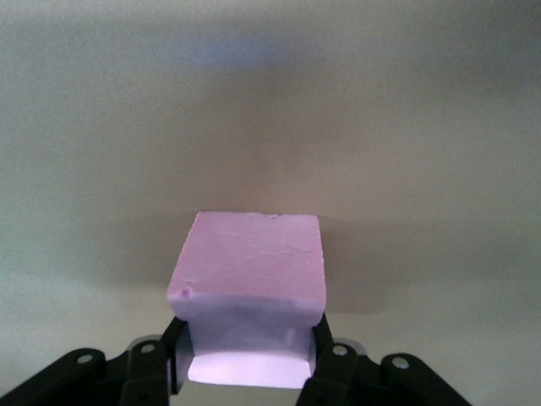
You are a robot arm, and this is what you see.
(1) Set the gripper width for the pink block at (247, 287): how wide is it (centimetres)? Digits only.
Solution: 6.0
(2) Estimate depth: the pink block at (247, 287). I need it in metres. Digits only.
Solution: 0.128
